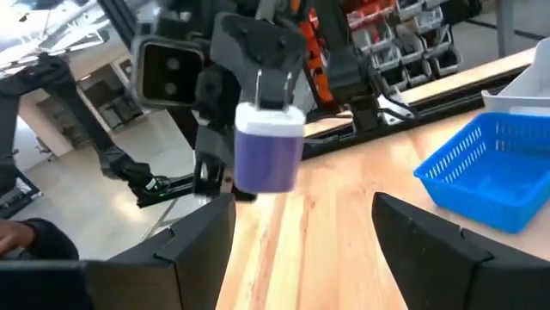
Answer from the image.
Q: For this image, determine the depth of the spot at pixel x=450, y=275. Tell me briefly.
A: About 0.06 m.
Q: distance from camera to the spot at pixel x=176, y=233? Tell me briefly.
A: Roughly 0.07 m.
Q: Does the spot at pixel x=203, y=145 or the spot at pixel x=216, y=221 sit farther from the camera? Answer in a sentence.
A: The spot at pixel x=203, y=145 is deeper.
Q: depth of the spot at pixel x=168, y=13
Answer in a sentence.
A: I'd say 0.19 m.
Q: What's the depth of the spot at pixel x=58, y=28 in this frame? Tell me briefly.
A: 3.99 m from the camera.
